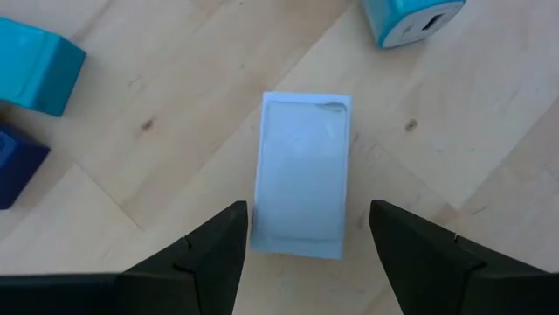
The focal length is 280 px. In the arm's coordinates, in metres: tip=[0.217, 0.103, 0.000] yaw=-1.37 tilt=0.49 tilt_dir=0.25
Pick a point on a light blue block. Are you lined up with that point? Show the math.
Light blue block: pixel (404, 20)
Where the gripper would land: (306, 209)
Error right in the picture: about 0.039 m
Error up in the picture: about 0.074 m
Picture right, in the arm's axes = (cos(yaw), sin(yaw)) = (cos(-1.37), sin(-1.37)) = (0.199, -0.980)
Picture up, in the arm's axes = (-sin(yaw), cos(yaw)) = (0.980, 0.199)
Move = error right * picture right + error up * picture up = 0.039 * (0.199, -0.980) + 0.074 * (0.980, 0.199) = (0.080, -0.023) m
Target = tip + move = (0.217, 0.103) + (0.080, -0.023) = (0.297, 0.080) m
Length of the move = sqrt(0.080^2 + (-0.023)^2) = 0.083 m
Lined up (within 0.02 m)? 0.083 >= 0.02, so no
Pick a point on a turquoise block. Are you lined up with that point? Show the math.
Turquoise block: pixel (41, 59)
Where the gripper would land: (306, 209)
Error right in the picture: about -0.115 m
Error up in the picture: about 0.065 m
Picture right, in the arm's axes = (cos(yaw), sin(yaw)) = (cos(-1.37), sin(-1.37)) = (0.199, -0.980)
Picture up, in the arm's axes = (-sin(yaw), cos(yaw)) = (0.980, 0.199)
Move = error right * picture right + error up * picture up = -0.115 * (0.199, -0.980) + 0.065 * (0.980, 0.199) = (0.041, 0.126) m
Target = tip + move = (0.217, 0.103) + (0.041, 0.126) = (0.258, 0.229) m
Length of the move = sqrt(0.041^2 + 0.126^2) = 0.133 m
Lined up (within 0.02 m)? 0.133 >= 0.02, so no
